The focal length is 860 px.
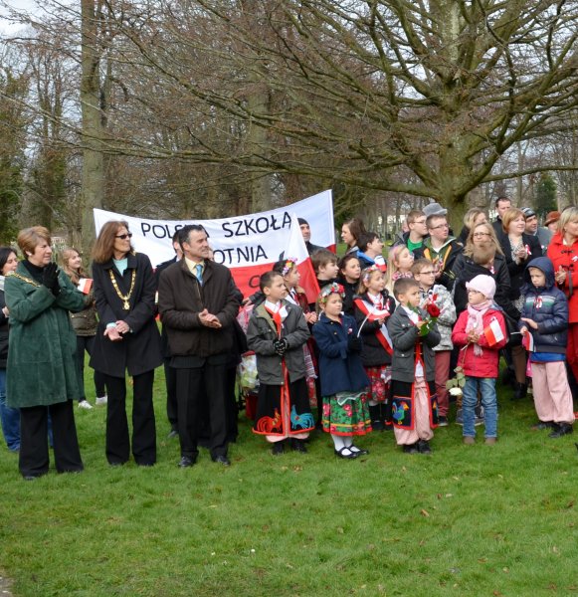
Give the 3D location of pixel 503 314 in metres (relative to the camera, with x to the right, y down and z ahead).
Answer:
(2.03, 0.15, 8.06)

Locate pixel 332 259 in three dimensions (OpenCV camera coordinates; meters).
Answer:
(0.44, -0.39, 8.55)

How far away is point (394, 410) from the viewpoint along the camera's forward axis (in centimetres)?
773

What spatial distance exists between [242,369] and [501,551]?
3.89 metres

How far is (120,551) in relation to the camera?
18.7ft

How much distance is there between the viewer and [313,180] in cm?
2327

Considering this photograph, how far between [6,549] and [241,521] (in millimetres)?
1636

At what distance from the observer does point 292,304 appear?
26.5 ft

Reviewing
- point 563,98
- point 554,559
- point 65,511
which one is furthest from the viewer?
point 563,98

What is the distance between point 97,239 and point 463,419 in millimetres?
3794

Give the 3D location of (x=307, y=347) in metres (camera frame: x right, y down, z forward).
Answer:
(0.19, 0.50, 8.66)

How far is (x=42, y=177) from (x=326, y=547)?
26630mm

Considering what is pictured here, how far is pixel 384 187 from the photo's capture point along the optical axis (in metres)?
12.4

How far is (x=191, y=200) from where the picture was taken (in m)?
22.6

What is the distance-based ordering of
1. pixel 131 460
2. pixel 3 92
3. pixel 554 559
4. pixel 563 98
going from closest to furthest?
pixel 554 559 → pixel 131 460 → pixel 563 98 → pixel 3 92

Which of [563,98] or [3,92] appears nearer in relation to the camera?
[563,98]

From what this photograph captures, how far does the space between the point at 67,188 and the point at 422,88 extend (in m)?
22.3

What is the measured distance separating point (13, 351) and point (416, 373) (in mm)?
3571

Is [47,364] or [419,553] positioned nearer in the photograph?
[419,553]

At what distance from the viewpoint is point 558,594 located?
187 inches

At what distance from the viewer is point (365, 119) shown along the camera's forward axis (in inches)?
445

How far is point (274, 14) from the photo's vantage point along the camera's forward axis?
36.6 ft

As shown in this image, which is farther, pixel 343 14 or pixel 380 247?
pixel 343 14
